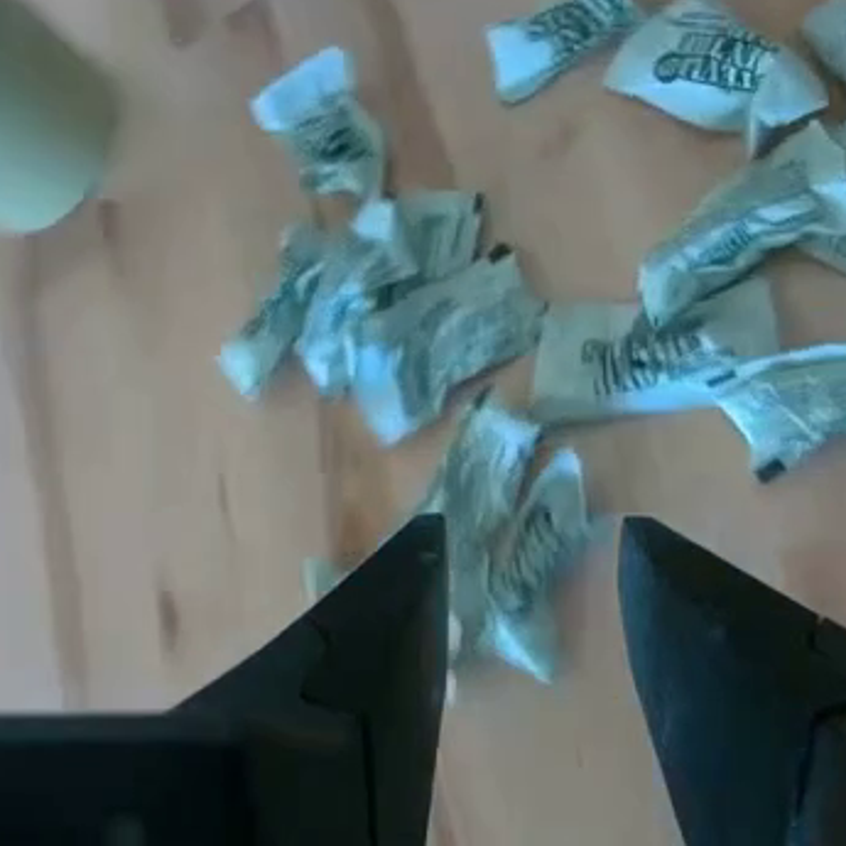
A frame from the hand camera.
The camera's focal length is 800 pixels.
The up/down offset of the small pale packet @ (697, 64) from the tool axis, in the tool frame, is 3 in up.
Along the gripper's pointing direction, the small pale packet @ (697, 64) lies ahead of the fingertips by 5 in.
